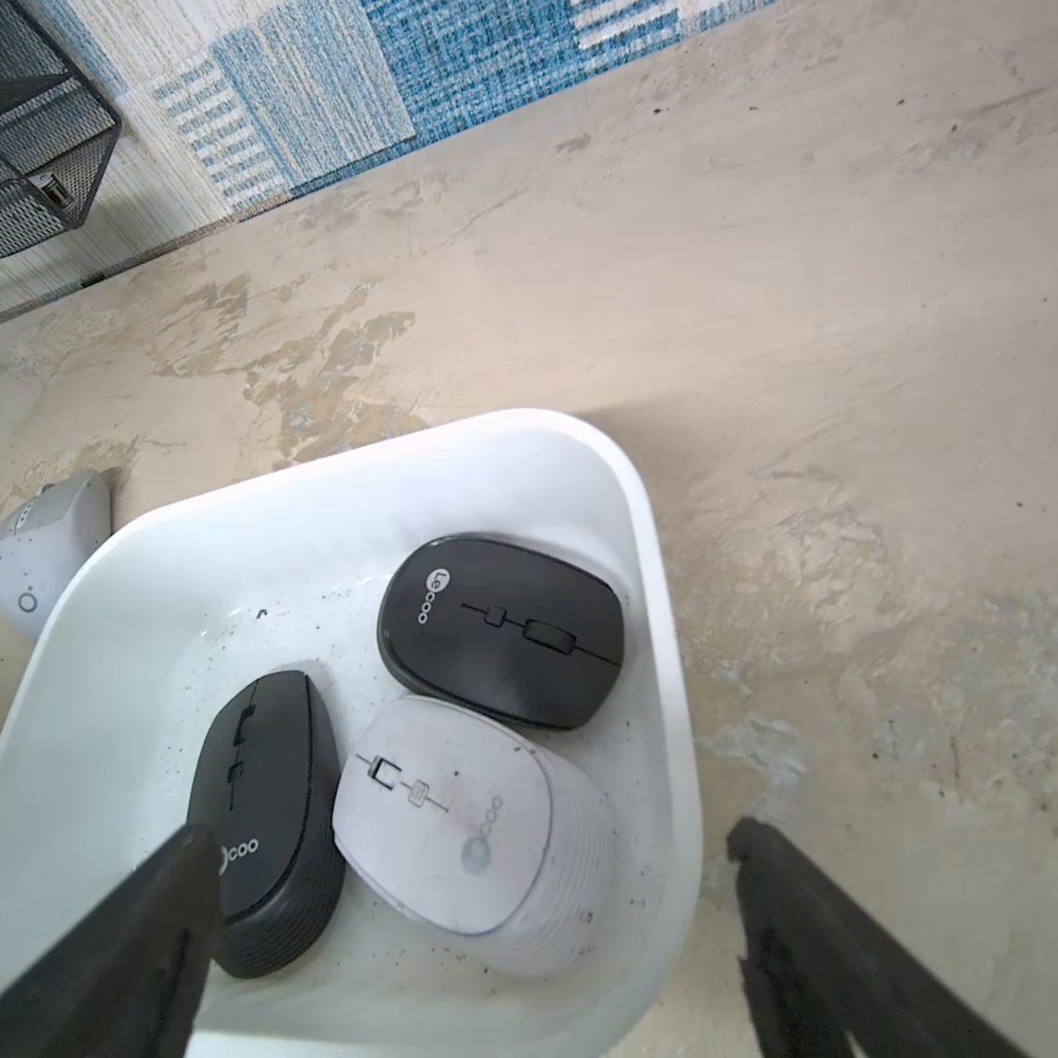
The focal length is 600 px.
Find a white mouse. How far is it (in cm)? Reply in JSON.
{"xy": [470, 824], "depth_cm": 17.8}
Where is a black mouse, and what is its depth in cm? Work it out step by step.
Location: (499, 622)
Opposite edges: (386, 591), (620, 669)
Size in the image = √((620 − 386)² + (669 − 591)²) = 247 px
Real size ≈ 9.3 cm
Depth = focal length × real size ÷ size in the image = 600 × 9.3 ÷ 247 = 22.6 cm
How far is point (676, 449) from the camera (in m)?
0.250
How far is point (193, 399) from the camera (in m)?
0.427
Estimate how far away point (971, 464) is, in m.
0.201
